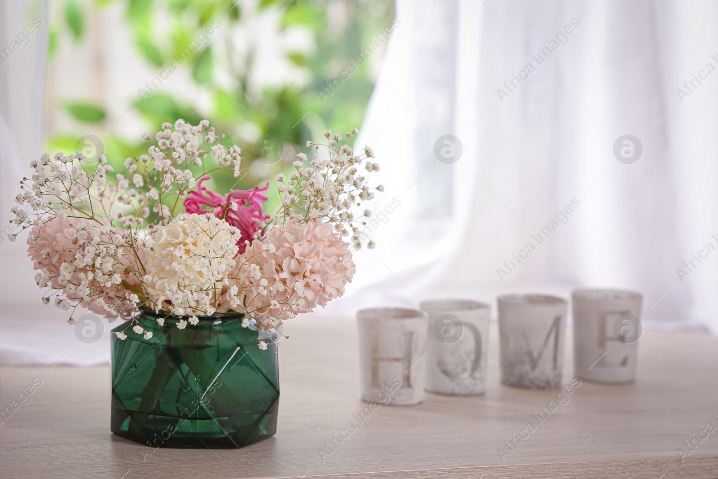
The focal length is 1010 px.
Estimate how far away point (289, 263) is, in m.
0.717
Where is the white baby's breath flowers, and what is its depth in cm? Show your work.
Location: (329, 186)
Edge pixels: (280, 223), (370, 148)
Size in the image = sqrt((370 - 280)^2 + (223 - 148)^2) = 117 px
True size ≈ 8.8 cm
Depth = focal length * true size / size in the image = 1010 * 8.8 / 117 = 76.0 cm
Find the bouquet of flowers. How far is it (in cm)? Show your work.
Location: (194, 231)
Edge pixels: (13, 237), (363, 222)
Size in the image = sqrt((363 - 13)^2 + (237 - 222)^2) = 350 px
True size ≈ 25.6 cm
Depth = focal length * true size / size in the image = 1010 * 25.6 / 350 = 73.9 cm
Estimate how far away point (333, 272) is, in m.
0.726
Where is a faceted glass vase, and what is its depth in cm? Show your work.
Location: (194, 384)
Edge pixels: (112, 380), (278, 386)
Size in the image = sqrt((278 - 112)^2 + (386 - 380)^2) = 166 px
True size ≈ 12.2 cm
Depth = focal length * true size / size in the image = 1010 * 12.2 / 166 = 74.2 cm
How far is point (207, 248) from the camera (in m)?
0.711
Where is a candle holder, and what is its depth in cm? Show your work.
Location: (392, 355)
Edge pixels: (391, 308), (393, 404)
Size in the image = sqrt((393 - 391)^2 + (404 - 308)^2) = 96 px
True size ≈ 8.1 cm
Depth = focal length * true size / size in the image = 1010 * 8.1 / 96 = 85.2 cm
